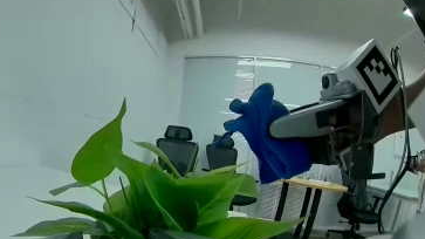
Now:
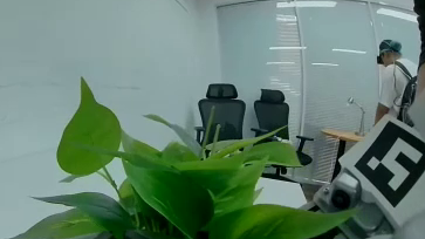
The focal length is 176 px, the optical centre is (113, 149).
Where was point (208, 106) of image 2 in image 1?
[165, 144]
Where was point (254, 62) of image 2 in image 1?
[210, 110]
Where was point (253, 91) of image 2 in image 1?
[206, 136]
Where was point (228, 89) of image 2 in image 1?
[185, 132]
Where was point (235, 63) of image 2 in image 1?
[193, 110]
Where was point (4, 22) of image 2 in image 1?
out of view
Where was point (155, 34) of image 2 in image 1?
[127, 73]
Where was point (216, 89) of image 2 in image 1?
[173, 130]
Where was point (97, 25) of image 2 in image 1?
[79, 54]
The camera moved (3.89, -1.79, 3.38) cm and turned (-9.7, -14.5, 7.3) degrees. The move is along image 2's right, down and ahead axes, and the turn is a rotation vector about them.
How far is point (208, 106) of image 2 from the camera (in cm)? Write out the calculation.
Match in image 1: (165, 144)
Lens distortion: too large to triangulate
Estimated depth ~ 166.1 cm
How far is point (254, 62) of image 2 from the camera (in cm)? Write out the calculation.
Match in image 1: (210, 110)
Lens distortion: too large to triangulate
Estimated depth ~ 161.5 cm
